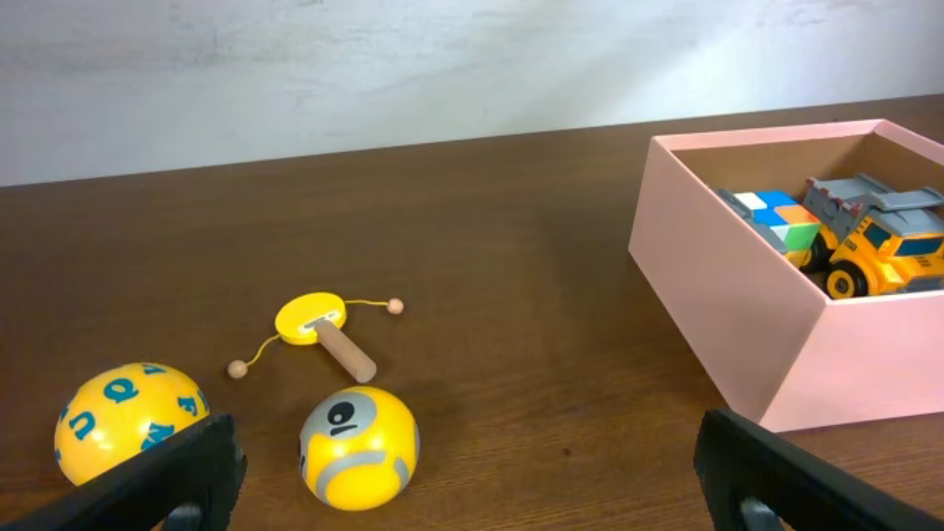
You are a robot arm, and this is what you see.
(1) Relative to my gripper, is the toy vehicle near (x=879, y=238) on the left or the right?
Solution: right
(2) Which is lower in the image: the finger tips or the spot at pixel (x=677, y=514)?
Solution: the spot at pixel (x=677, y=514)
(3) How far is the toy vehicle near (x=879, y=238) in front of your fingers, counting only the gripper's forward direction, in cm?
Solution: ~22 centimeters
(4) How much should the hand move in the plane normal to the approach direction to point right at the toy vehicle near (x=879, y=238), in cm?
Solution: right by 27 centimeters, then down by 5 centimeters
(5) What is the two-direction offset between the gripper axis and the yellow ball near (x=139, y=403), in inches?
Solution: left by 6 inches, then down by 3 inches
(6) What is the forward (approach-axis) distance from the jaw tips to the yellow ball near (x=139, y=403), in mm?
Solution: ~100 millimeters
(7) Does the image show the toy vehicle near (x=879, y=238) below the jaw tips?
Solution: no
